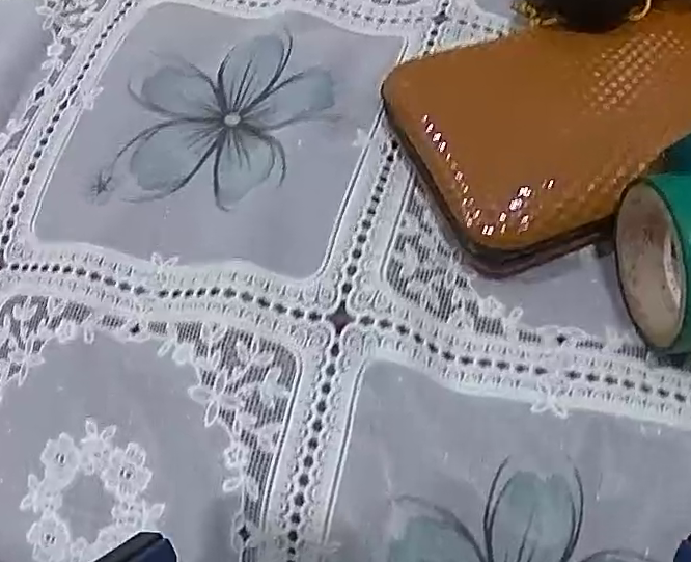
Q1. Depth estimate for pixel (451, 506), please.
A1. 7.3 in from the camera.

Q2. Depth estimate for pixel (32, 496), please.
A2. 8.0 in from the camera.

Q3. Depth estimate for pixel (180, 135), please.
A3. 9.9 in from the camera.

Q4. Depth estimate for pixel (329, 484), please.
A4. 7.5 in from the camera.

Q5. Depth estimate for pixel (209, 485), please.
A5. 7.6 in from the camera.

